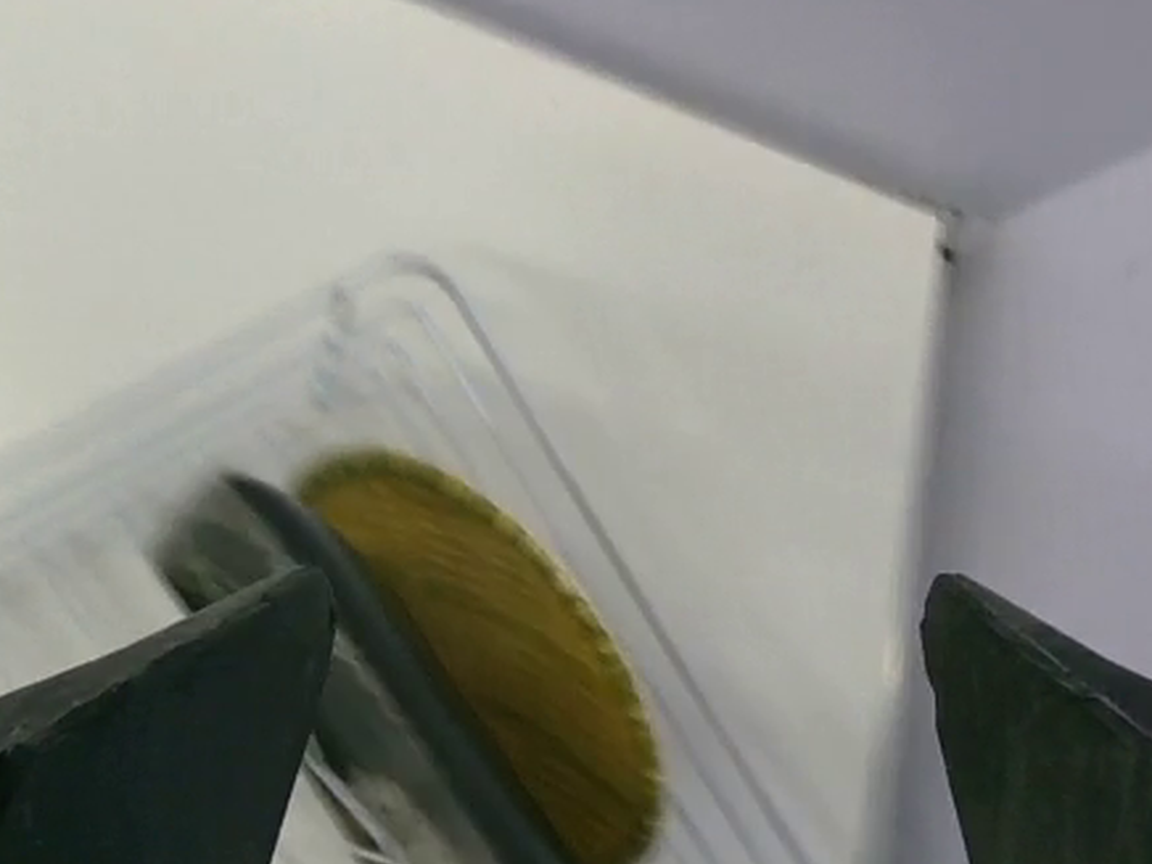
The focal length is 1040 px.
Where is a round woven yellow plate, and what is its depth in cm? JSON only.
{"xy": [542, 675], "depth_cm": 31.7}
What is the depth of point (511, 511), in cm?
46.4
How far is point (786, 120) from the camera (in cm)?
53.9
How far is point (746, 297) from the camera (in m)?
0.529
